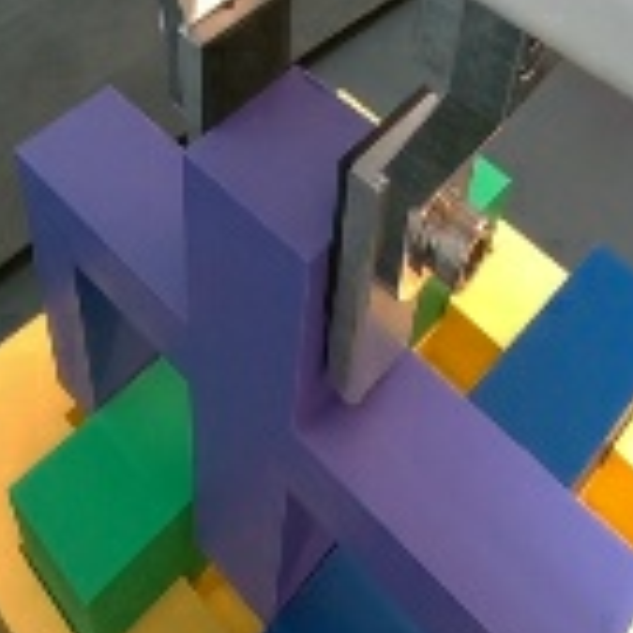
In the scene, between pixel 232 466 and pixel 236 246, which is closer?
pixel 236 246

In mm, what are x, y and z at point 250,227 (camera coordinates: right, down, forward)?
(-11, -11, 126)

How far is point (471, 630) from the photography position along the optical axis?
0.129m

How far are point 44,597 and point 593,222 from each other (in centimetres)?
32.7

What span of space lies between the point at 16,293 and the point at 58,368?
142mm

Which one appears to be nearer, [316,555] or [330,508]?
[330,508]

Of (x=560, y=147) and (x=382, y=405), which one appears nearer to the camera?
(x=382, y=405)

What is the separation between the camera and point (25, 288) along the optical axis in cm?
34.8

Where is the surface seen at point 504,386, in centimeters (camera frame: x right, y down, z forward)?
(5.9, 1.7, 23.7)

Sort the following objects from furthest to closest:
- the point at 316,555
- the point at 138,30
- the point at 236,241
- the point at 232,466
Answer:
the point at 138,30 > the point at 316,555 > the point at 232,466 > the point at 236,241

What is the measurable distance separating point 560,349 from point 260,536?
0.409ft

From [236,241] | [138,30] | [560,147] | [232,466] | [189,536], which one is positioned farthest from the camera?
[560,147]

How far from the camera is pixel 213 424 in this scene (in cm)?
16.4

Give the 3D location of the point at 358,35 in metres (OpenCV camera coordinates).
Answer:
(0.026, -0.135, 0.497)

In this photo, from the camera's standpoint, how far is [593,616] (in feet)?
0.424

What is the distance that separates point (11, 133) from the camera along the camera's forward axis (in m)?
0.350

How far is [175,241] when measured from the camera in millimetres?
169

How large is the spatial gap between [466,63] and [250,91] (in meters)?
0.050

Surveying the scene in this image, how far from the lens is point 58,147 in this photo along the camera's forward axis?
18.1cm

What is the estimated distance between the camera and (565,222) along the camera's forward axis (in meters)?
0.416

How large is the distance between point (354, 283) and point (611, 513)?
0.646 ft

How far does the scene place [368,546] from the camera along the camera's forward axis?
140 mm

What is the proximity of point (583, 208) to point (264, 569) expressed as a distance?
307mm
